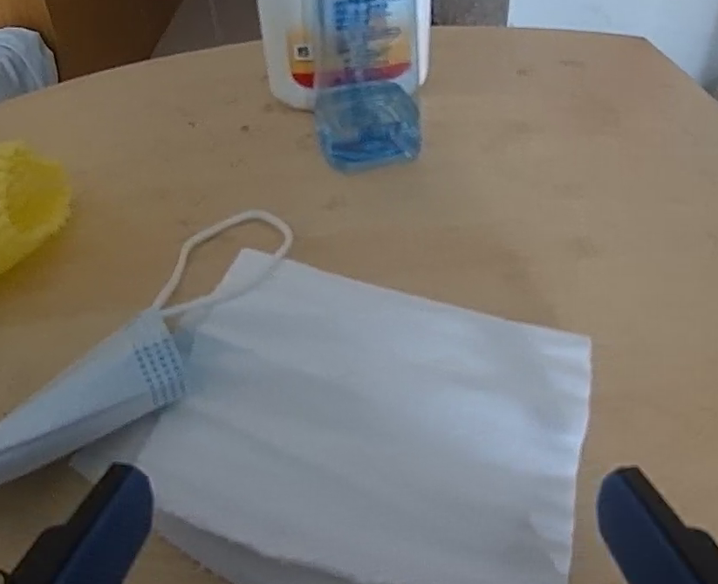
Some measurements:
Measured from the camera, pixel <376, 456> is 132 millimeters away.
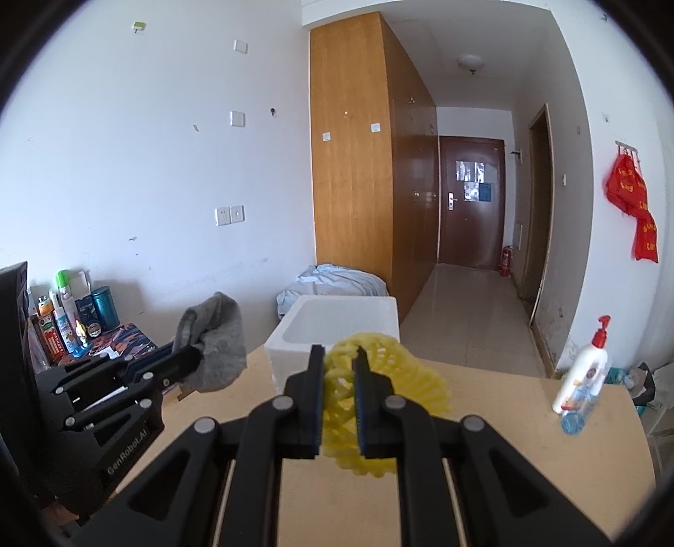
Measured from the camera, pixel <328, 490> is 256 millimeters away.
